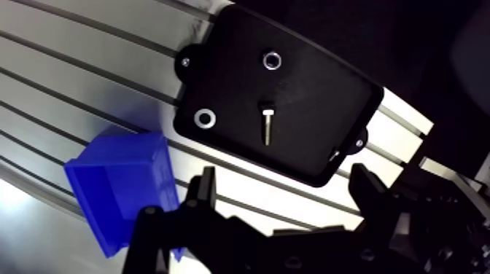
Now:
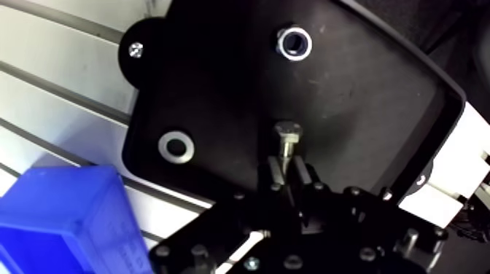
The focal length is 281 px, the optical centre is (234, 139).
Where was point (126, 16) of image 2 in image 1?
[179, 42]
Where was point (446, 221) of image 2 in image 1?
[392, 179]
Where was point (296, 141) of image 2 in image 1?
[272, 113]
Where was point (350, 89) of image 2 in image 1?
[305, 85]
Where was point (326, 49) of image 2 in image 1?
[290, 63]
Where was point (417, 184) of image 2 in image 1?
[356, 145]
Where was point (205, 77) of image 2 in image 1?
[223, 78]
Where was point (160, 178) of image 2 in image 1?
[195, 137]
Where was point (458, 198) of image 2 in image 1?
[400, 164]
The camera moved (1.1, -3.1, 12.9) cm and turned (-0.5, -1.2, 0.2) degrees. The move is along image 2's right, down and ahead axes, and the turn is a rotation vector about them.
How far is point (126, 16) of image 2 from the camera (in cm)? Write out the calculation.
Same point in image 1: (179, 42)
Lens distortion: too large to triangulate
Depth by eye ≈ 14.4 cm
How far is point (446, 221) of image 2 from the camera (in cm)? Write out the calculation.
Same point in image 1: (392, 179)
Lens distortion: too large to triangulate
Depth by eye ≈ 22.3 cm
